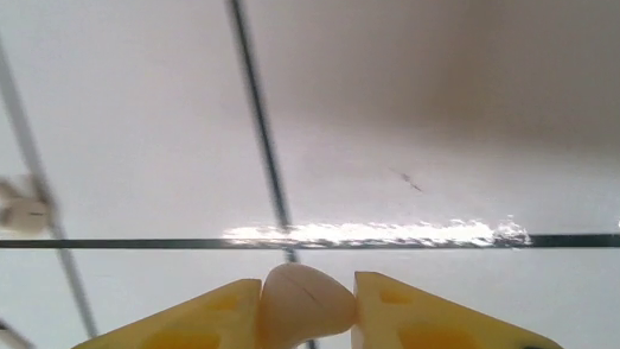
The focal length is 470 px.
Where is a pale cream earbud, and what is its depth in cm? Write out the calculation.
Location: (305, 305)
Edge pixels: (266, 279), (318, 336)
Size in the image = sqrt((318 - 266)^2 + (336 - 279)^2) = 77 px
True size: about 1.4 cm
Depth = focal length * true size / size in the image = 470 * 1.4 / 77 = 8.5 cm
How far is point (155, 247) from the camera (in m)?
0.168
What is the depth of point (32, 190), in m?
0.182
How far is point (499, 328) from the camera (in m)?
0.067
